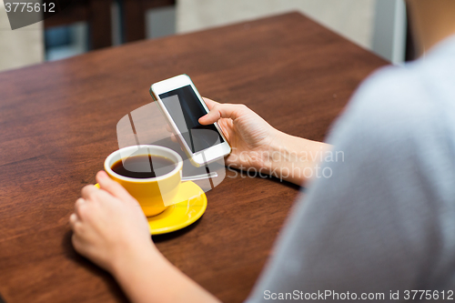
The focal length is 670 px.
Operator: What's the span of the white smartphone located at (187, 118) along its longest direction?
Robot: 12.5 cm.
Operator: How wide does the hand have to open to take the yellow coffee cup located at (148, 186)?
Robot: 8.5 cm.
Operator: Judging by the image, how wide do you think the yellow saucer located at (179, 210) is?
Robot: 11.8 cm.
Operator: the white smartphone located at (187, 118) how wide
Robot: 5.5 cm.
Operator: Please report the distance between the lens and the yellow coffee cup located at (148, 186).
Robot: 74.7 cm.
